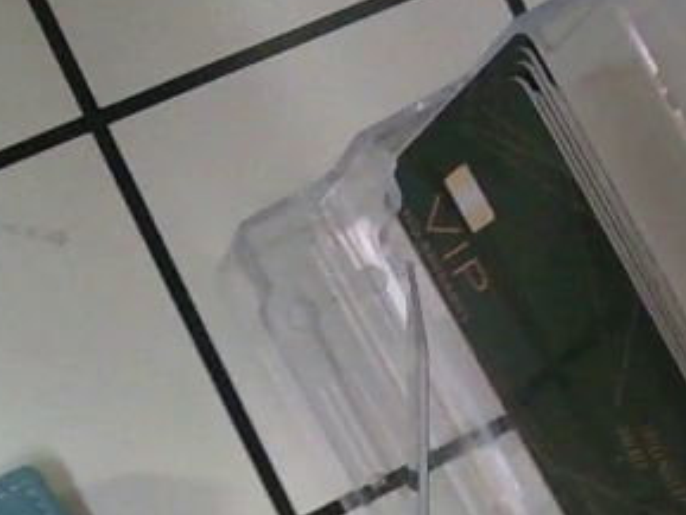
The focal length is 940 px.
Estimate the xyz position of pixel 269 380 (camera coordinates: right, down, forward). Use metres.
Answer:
(-0.016, 0.027, 0.205)

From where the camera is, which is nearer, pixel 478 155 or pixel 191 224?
pixel 478 155

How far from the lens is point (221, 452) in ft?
0.662

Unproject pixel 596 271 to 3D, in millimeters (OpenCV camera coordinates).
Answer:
(40, 2, 145)

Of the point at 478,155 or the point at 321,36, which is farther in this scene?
the point at 321,36

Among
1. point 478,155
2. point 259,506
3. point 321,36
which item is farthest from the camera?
point 321,36

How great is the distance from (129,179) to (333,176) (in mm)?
44

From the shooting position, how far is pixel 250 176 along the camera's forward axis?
21.3 centimetres

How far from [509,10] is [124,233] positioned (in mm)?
103

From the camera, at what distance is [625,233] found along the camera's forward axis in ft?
0.459

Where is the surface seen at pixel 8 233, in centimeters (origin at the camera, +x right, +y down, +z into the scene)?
(-7.1, -0.5, 20.6)

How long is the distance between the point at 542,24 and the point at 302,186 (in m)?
0.069

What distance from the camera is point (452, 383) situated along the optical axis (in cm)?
20.8

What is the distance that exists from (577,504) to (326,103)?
4.11 inches

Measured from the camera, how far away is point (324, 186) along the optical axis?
0.214m

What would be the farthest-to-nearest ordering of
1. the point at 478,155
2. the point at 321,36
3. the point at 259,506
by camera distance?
the point at 321,36, the point at 259,506, the point at 478,155

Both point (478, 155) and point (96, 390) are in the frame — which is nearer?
point (478, 155)

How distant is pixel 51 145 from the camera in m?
0.210

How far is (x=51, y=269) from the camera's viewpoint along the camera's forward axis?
205 millimetres

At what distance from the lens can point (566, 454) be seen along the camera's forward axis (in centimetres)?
17.0

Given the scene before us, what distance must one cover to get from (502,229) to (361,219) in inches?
2.28

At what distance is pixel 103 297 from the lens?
0.205m
